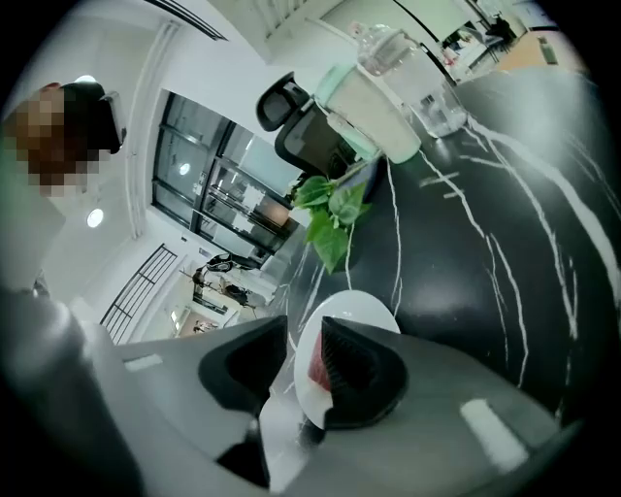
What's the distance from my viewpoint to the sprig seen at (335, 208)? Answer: 0.25 m
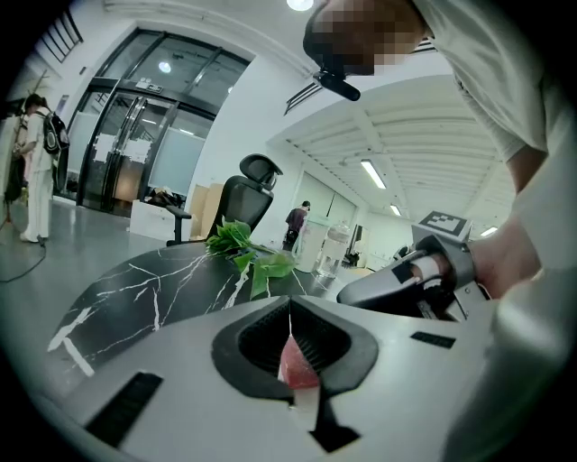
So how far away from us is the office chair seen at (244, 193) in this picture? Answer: 0.76 m
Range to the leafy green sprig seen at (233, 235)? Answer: 0.40 m
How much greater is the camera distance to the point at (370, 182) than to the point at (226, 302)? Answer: 3.35 m
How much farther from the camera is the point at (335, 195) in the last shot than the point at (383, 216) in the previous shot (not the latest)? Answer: 4.38 m
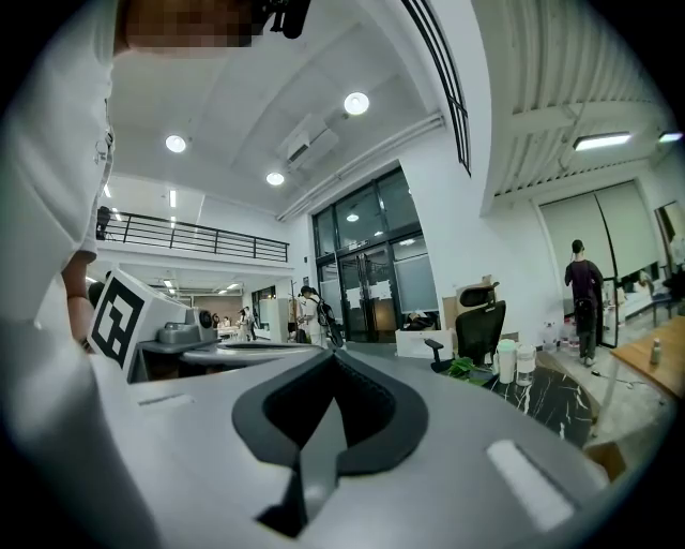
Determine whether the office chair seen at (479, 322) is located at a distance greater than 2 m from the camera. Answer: no
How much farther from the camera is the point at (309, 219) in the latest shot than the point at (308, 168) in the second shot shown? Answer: 2.33 m
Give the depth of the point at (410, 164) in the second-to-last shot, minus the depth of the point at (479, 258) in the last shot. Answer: -0.46 m
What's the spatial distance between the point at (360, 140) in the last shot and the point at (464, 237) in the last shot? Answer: 3.70 m
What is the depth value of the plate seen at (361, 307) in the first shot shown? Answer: 0.16 m
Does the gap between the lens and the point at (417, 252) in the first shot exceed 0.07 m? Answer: yes
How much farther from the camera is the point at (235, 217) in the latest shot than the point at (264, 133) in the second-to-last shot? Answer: 2.24 m
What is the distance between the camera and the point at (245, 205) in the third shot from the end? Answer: 3.51 m
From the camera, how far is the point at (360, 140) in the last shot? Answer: 3.77 m
